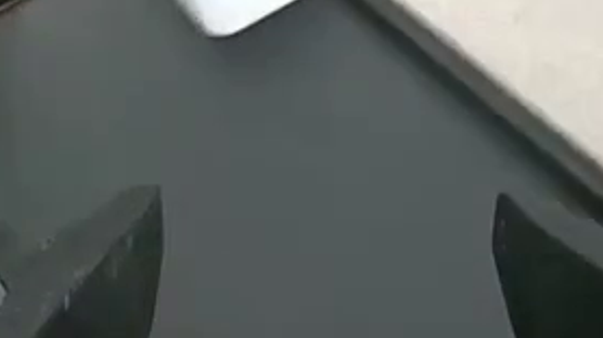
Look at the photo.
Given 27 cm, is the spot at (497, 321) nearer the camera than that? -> no
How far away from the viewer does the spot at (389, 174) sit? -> about 52.7 cm
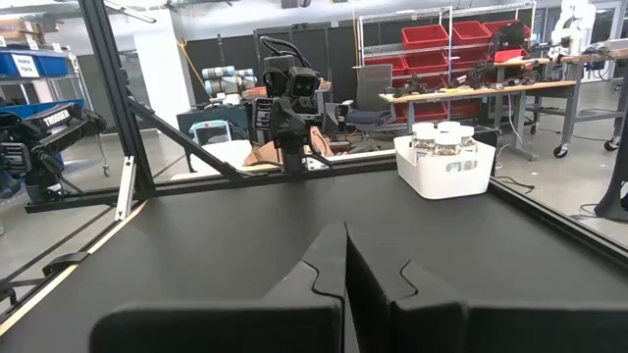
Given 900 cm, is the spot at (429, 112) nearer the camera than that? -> yes
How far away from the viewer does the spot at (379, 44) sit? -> about 416.8 cm
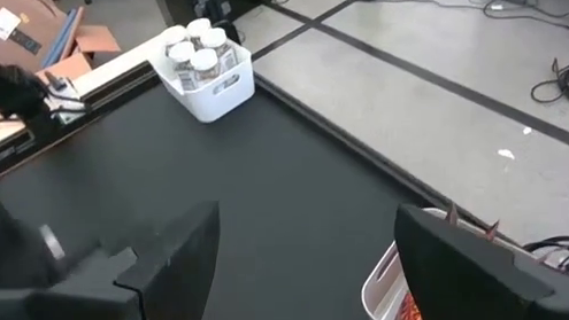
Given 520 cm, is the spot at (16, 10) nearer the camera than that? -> yes
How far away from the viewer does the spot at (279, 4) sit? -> about 271.9 cm
